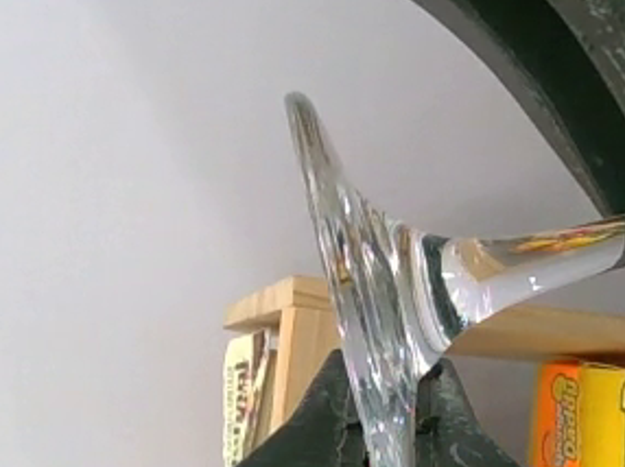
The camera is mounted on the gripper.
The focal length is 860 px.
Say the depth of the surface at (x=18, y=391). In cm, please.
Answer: Somewhere near 60.2 centimeters.
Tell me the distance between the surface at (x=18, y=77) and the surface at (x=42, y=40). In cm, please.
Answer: Looks like 3.1 centimeters.
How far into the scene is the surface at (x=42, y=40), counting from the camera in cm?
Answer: Maybe 61.9 centimeters.
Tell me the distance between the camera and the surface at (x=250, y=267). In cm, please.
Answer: Looks like 65.4 centimeters.
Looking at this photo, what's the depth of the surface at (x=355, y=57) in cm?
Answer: Its depth is about 68.1 centimeters.
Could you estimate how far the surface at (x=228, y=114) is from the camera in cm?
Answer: Close to 65.3 centimeters.
